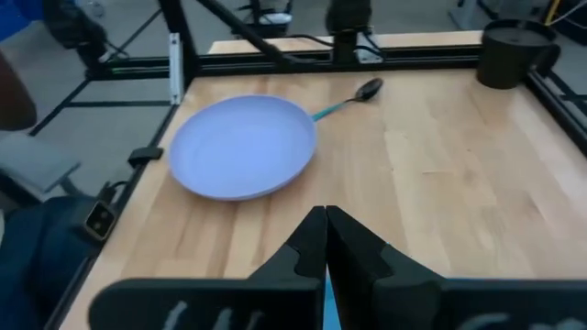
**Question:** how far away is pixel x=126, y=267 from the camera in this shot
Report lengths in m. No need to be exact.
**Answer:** About 0.39 m from the camera.

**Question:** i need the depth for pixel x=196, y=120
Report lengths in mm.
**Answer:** 542 mm, roughly.

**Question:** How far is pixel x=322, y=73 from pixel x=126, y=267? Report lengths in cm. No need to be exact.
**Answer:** Straight line: 53 cm.

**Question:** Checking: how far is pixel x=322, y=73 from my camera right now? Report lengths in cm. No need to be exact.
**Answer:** Close to 67 cm.

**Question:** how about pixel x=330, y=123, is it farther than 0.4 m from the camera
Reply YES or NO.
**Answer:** YES.

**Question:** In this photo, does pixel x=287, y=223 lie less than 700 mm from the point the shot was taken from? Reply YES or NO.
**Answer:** YES.

